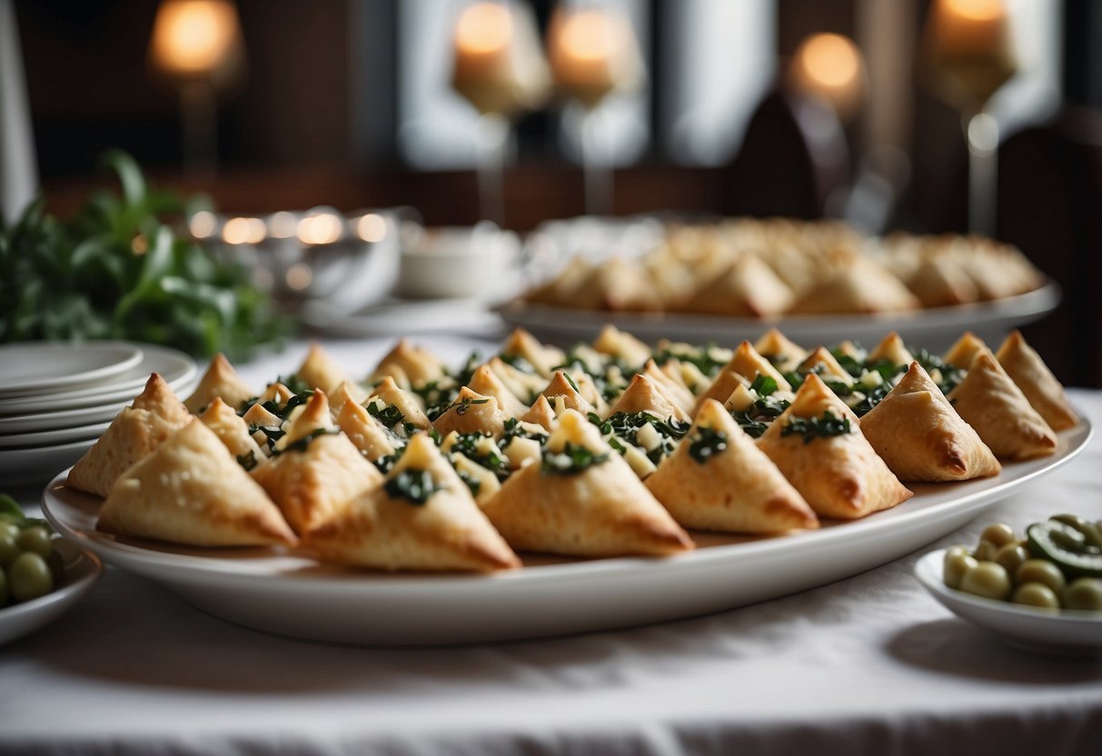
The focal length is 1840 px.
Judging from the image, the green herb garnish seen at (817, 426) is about 0.031 meters long.
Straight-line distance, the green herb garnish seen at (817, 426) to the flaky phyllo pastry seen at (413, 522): 0.205 meters.
